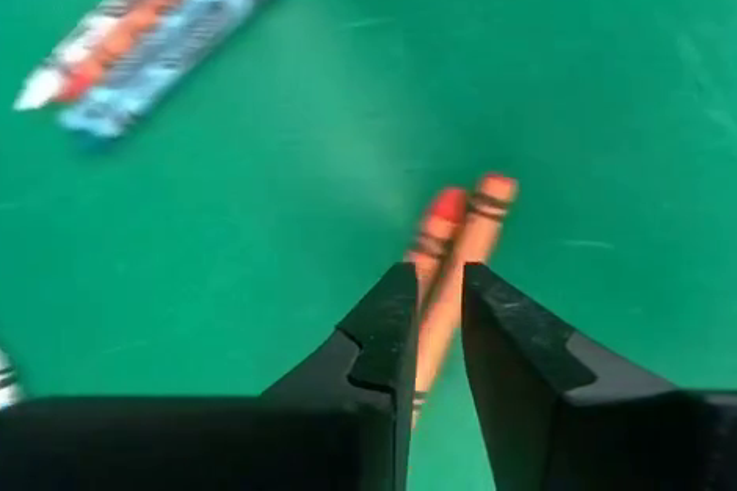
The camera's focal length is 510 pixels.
left shift needed to align gripper with the orange-red crayon seen at (494, 193)? Write 1 for yes and 0 for no.
Answer:
0
Depth to the orange-red crayon seen at (494, 193), please.
Answer:
14.7cm
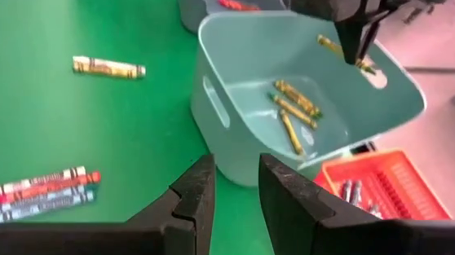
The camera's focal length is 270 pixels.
left shift needed to align gripper with the orange-red crayon seen at (90, 178)? Write 1 for yes and 0 for no.
Answer:
1
Depth to the orange-red crayon seen at (90, 178), please.
Answer:
26.9cm
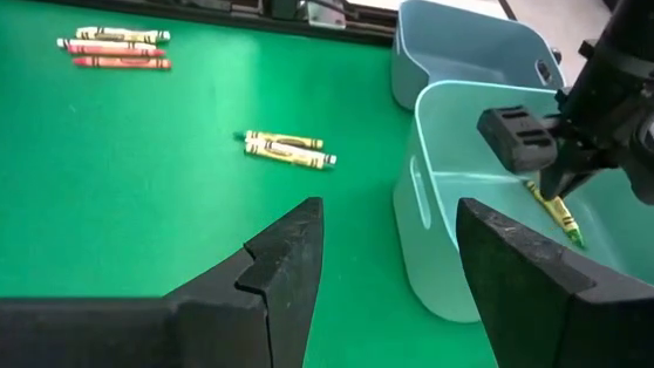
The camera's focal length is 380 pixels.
left shift needed to align gripper with the orange-red crayon seen at (96, 62)? Write 1 for yes and 0 for no.
Answer:
1
Depth to the orange-red crayon seen at (96, 62), please.
Answer:
40.2cm
